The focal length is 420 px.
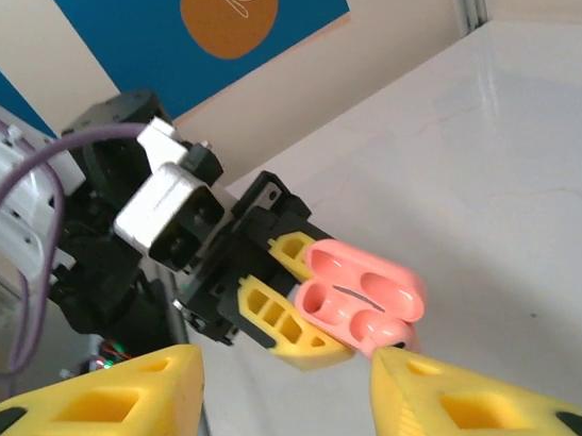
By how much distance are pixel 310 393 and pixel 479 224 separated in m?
0.233

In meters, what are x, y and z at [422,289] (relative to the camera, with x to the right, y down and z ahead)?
(0.053, 0.029, 0.171)

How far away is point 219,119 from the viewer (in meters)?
0.734

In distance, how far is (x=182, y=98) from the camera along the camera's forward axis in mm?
695

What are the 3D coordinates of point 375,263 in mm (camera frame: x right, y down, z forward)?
(36, 19, 178)

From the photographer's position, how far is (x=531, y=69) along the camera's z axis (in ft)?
1.923

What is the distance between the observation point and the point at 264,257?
23.8 centimetres

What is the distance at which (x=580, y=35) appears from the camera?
597mm

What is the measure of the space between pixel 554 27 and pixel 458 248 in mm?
468

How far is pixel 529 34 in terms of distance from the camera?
26.12 inches

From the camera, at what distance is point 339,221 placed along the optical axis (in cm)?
52.1

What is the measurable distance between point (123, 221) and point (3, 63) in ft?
1.864

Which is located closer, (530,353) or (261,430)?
(530,353)

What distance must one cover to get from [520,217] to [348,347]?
293 millimetres

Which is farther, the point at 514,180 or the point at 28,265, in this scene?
the point at 514,180

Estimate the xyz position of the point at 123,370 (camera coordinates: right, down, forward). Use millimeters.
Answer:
(-31, 28, 75)

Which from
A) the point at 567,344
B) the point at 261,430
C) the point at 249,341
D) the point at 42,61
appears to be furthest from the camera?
the point at 42,61

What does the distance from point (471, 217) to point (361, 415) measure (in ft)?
0.748

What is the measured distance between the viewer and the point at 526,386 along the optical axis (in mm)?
296

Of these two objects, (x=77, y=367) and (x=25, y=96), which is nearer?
(x=77, y=367)

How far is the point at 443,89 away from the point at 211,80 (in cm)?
37.5

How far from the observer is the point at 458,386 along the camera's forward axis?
7.2cm

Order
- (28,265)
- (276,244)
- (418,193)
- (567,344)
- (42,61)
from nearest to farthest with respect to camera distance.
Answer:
(276,244)
(567,344)
(28,265)
(418,193)
(42,61)
